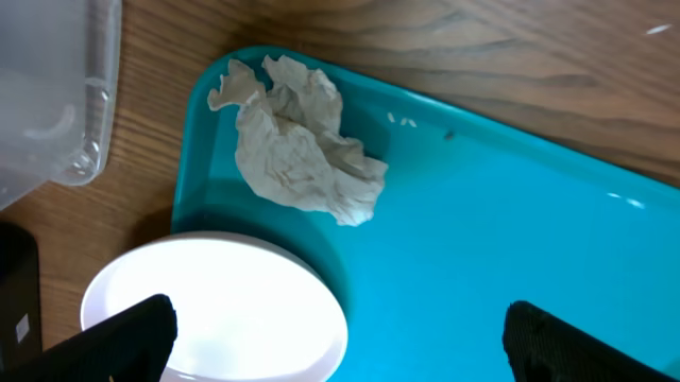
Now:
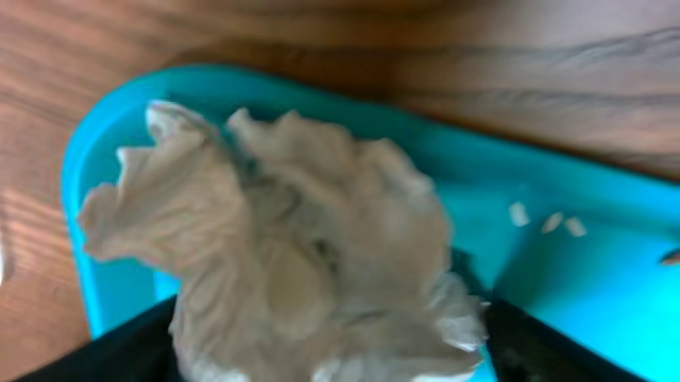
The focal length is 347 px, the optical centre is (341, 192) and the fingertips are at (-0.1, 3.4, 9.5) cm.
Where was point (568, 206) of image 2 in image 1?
[409, 113]
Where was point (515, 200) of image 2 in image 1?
[389, 110]
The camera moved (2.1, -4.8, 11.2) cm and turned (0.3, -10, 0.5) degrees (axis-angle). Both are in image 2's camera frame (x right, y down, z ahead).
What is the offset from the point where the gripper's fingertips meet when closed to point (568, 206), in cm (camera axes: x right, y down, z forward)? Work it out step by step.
Same point in image 1: (409, 113)
Lens distortion: small
With the camera's turn undone = (409, 113) rotated by (-0.3, 10, -0.5) degrees = (474, 110)
Disparity in y = 110 − 206 = -96 px
Pixels from centre = 110 − 192 = -82 px
Depth = (focal length × move down − pixels from centre × move ahead) ÷ disparity = (347 × (-4.8) − (-82) × 11.2) ÷ (-96) = (-1665.6 − (-918.4)) ÷ (-96) = -747.2 ÷ (-96) = 7.8 cm
Right of the camera = (x − centre x) × depth ÷ focal length = (568 − 341) × 7.8 ÷ 347 = 5.1 cm
Down from the camera = (y − centre y) × depth ÷ focal length = (206 − 192) × 7.8 ÷ 347 = 0.3 cm
Offset = (right, down, depth) − fingertips = (5.1, 0.3, 7.8) − (-0.1, 3.4, 9.5) = (5.2, -3.1, -1.7) cm
Between the fingers? no
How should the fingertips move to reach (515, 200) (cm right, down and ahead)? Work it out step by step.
Same point in image 1: (389, 110)
Lens distortion: small
With the camera's turn undone = (389, 110) rotated by (-0.3, 10, -0.5) degrees = (452, 108)
Disparity in y = 108 − 200 = -92 px
Pixels from centre = 108 − 192 = -84 px
Depth = (focal length × move down − pixels from centre × move ahead) ÷ disparity = (347 × (-4.8) − (-84) × 11.2) ÷ (-92) = (-1665.6 − (-940.8)) ÷ (-92) = -724.8 ÷ (-92) = 7.9 cm
Right of the camera = (x − centre x) × depth ÷ focal length = (515 − 341) × 7.9 ÷ 347 = 4.0 cm
Down from the camera = (y − centre y) × depth ÷ focal length = (200 − 192) × 7.9 ÷ 347 = 0.2 cm
Offset = (right, down, depth) − fingertips = (4.0, 0.2, 7.9) − (-0.1, 3.4, 9.5) = (4.1, -3.2, -1.6) cm
Between the fingers? no
